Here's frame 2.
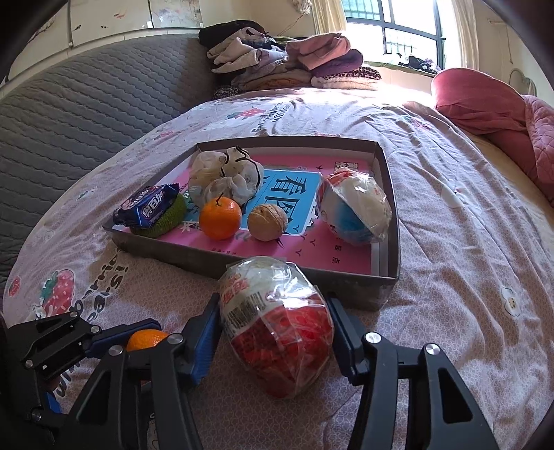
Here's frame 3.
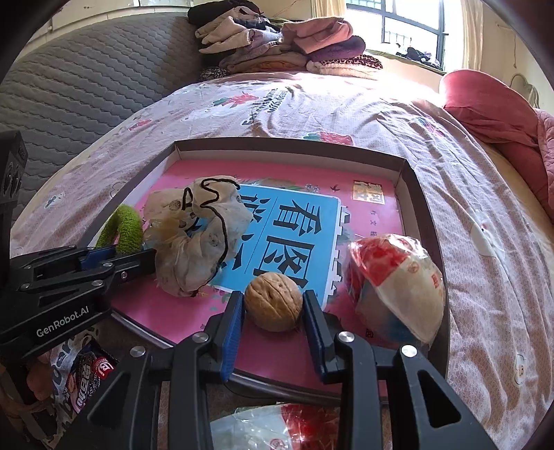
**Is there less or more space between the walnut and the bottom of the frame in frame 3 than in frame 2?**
less

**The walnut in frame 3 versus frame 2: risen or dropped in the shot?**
dropped

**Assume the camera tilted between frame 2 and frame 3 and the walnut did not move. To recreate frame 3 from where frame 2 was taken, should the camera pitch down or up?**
up

